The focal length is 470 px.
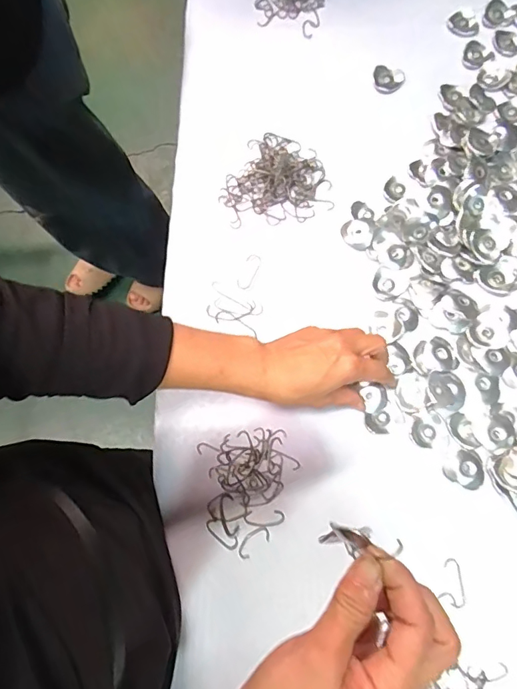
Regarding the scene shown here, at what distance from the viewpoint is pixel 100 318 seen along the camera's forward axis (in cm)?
31.7

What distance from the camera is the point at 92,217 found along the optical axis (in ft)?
2.90

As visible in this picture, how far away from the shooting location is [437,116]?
53.4 cm

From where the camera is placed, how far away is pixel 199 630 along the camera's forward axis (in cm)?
39.3

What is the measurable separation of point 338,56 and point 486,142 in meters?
0.21

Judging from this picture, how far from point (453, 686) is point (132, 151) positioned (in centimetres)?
160.2

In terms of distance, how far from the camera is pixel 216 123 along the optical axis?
540 mm

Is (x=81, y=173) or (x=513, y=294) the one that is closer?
(x=513, y=294)

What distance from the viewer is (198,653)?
15.15 inches

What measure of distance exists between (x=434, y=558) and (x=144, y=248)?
0.81 meters

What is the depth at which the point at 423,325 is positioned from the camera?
1.536 feet

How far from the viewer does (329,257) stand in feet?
1.62

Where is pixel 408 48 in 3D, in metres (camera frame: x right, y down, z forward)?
(0.184, -0.363, 0.573)

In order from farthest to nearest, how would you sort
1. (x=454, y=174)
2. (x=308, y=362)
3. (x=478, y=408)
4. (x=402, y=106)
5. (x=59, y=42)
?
(x=59, y=42) > (x=402, y=106) > (x=454, y=174) > (x=478, y=408) > (x=308, y=362)

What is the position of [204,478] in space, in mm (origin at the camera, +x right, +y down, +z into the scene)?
(-50, 125, 434)

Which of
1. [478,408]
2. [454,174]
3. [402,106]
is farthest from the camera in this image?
[402,106]

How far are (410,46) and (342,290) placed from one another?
337mm

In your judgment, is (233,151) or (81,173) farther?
(81,173)

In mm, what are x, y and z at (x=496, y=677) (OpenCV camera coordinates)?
(196, 274, 386)

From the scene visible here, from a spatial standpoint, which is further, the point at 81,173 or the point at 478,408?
the point at 81,173

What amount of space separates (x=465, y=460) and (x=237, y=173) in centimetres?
37.9

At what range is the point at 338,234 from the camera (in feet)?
1.65

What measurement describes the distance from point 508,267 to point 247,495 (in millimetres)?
343
